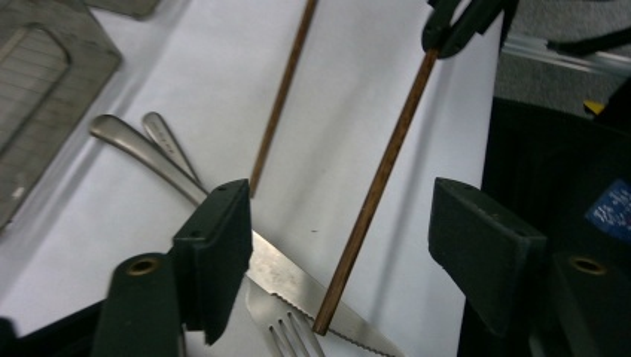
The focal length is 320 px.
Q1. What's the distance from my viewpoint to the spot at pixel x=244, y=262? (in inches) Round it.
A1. approx. 4 in

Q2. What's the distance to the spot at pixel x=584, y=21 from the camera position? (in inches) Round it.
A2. approx. 43 in

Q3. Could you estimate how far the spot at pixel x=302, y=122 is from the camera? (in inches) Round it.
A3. approx. 9 in

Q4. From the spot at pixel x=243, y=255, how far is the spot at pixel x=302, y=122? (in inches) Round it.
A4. approx. 6 in

